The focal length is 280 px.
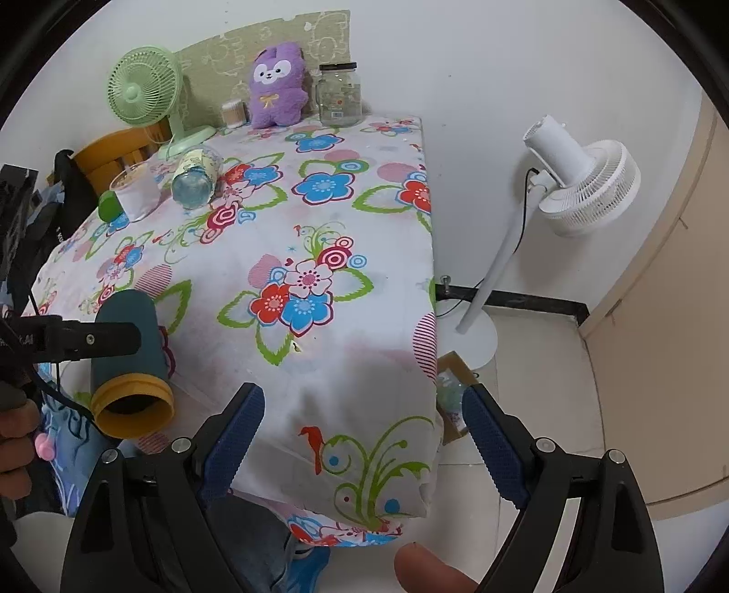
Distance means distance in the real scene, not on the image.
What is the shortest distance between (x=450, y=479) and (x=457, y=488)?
1.59 inches

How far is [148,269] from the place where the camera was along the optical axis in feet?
0.82

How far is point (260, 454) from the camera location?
0.15 m

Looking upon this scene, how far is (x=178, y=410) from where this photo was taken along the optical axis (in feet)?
0.54

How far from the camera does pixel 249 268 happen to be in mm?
241

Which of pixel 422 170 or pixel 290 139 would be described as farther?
pixel 290 139

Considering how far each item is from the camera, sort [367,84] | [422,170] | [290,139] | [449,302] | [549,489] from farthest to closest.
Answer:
1. [449,302]
2. [367,84]
3. [290,139]
4. [422,170]
5. [549,489]

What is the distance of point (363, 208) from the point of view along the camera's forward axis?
291 millimetres

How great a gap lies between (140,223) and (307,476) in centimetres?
42.6

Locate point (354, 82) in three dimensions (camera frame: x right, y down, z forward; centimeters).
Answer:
(-1.6, -43.7, 40.6)

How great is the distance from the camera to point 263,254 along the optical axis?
253mm

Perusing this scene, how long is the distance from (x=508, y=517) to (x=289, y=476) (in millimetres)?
926

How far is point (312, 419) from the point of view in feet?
0.54

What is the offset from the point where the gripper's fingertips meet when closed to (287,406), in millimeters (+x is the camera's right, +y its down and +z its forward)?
(-50, 25, 40)

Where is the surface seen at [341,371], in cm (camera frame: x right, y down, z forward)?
(-1.4, 4.0, 18.3)

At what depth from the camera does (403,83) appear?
1.597ft

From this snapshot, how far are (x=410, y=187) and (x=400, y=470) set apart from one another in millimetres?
304

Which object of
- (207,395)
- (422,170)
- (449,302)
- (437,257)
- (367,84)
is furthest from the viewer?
(449,302)

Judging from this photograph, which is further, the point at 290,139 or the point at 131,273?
the point at 290,139

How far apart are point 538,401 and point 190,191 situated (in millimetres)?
1159

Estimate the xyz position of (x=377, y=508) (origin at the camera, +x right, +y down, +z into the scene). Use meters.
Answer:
(0.009, 0.113, 0.132)

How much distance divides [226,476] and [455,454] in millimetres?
903

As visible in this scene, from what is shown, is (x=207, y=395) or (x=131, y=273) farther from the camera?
(x=131, y=273)

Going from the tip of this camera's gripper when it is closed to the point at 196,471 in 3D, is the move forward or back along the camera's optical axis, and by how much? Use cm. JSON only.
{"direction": "back", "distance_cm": 7.0}

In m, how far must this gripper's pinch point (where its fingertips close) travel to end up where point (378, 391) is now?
0.05

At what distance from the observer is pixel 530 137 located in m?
0.42

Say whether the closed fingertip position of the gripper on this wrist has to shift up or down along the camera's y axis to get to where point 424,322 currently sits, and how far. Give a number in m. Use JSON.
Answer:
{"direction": "up", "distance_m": 0.028}
